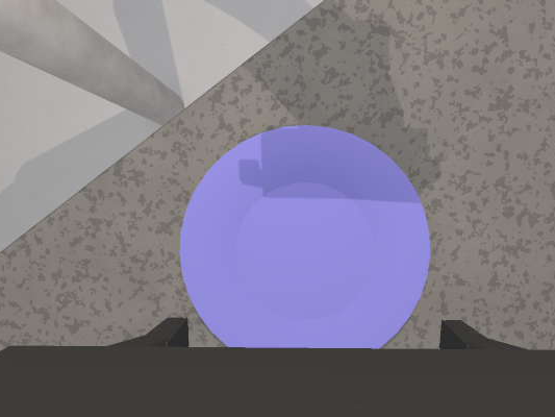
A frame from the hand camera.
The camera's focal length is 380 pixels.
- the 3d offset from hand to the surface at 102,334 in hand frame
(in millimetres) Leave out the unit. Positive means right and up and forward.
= (-203, -95, 230)
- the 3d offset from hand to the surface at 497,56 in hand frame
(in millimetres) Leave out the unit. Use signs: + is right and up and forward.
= (174, 167, 235)
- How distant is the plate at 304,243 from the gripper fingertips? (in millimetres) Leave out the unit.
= 228
